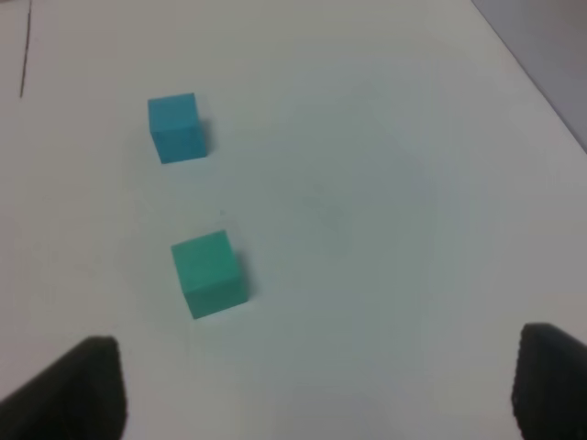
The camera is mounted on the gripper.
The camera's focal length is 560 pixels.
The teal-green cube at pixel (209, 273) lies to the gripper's left.
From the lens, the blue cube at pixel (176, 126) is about 432 mm away.
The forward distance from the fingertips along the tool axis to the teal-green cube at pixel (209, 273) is 211 mm.
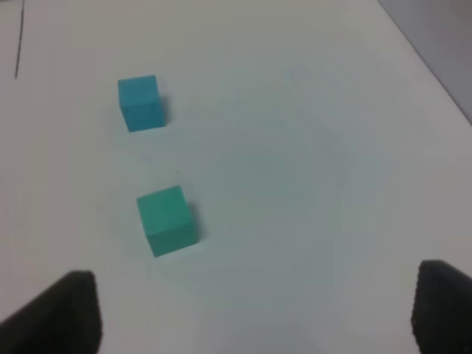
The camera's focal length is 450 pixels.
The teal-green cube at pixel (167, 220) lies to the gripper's left.
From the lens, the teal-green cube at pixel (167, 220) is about 348 mm away.
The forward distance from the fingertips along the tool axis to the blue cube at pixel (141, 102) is 330 mm.
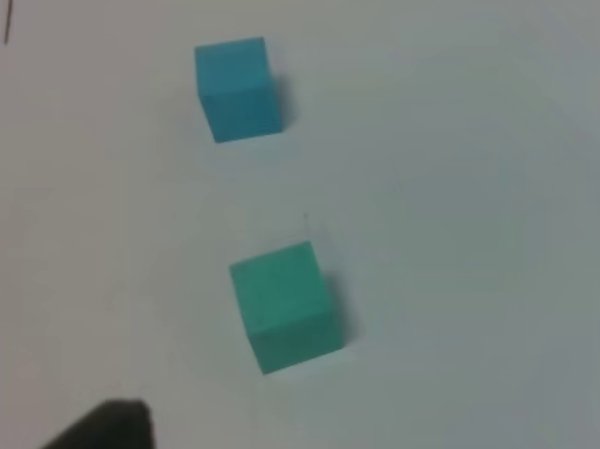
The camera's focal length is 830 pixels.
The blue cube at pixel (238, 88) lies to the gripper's left.
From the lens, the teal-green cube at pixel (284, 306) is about 348 mm away.
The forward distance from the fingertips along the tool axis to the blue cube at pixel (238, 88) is 330 mm.
